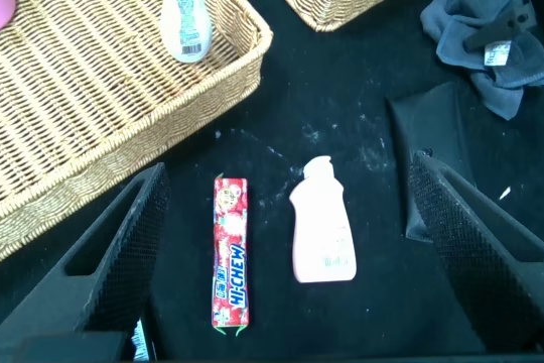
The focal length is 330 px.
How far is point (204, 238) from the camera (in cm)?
29.5
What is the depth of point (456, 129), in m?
0.331
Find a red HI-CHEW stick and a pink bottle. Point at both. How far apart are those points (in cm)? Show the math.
Red HI-CHEW stick: pixel (230, 306), depth ≈ 26.4 cm
Pink bottle: pixel (323, 245), depth ≈ 27.9 cm
Gap across the image ≈ 9.1 cm
Depth gap = 27.9 - 26.4 = 1.5 cm
Distance = √(gap across the image² + depth gap²) = √(9.1² + 1.5²) = 9.2 cm
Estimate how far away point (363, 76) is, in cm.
38.0
